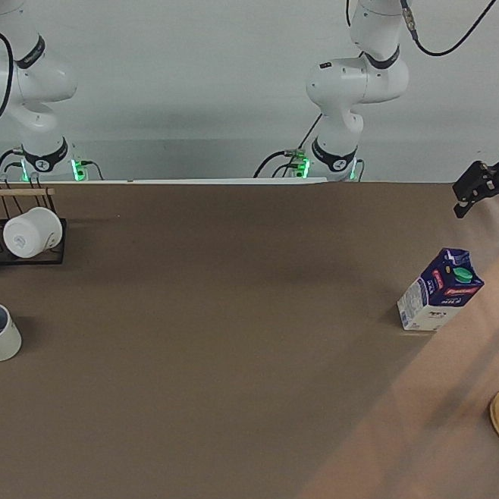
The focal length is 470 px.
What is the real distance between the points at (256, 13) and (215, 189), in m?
0.679
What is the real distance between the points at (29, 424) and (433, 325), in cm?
82.6
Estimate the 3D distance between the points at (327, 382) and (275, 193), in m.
0.534
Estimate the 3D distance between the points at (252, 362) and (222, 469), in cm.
21.6
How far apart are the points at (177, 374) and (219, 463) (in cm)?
18.6
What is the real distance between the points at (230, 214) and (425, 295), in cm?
49.1
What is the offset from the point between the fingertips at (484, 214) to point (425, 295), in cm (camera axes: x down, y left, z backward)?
13.9, 0.4, -18.0
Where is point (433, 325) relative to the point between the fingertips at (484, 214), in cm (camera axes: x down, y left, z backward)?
20.3, -3.1, -21.8
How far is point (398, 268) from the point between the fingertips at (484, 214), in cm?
35.1
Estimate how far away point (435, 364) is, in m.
0.951
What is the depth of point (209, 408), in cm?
89.0
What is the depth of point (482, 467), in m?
0.838
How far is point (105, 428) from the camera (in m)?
0.865
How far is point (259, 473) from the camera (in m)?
0.824
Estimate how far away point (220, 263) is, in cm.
109.9
